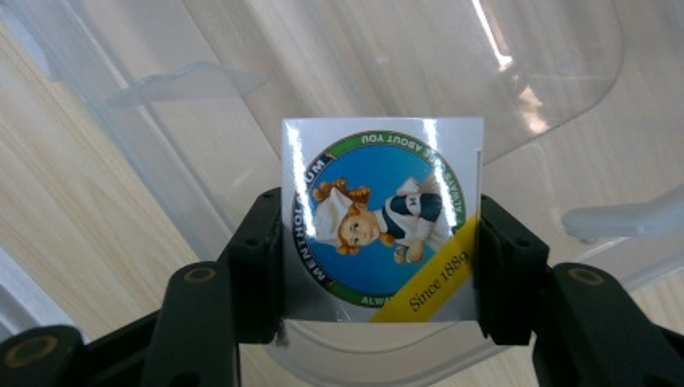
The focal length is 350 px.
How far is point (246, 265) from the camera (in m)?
0.072
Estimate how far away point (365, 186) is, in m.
0.081
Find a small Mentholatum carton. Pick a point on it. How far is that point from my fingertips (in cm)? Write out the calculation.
Where the fingertips would meet: at (369, 213), depth ≈ 11.2 cm
Small Mentholatum carton: at (381, 173), depth ≈ 8.1 cm
Ahead = object depth - fingertip depth = 8.1 - 11.2 = -3.1 cm
Right of the fingertips ≈ 0.0 cm
Down from the fingertips ≈ -1.1 cm
Straight-line distance = √(ahead² + right² + down²) = √((-3.1)² + 0.0² + (-1.1)²) = 3.3 cm
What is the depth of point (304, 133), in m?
0.082
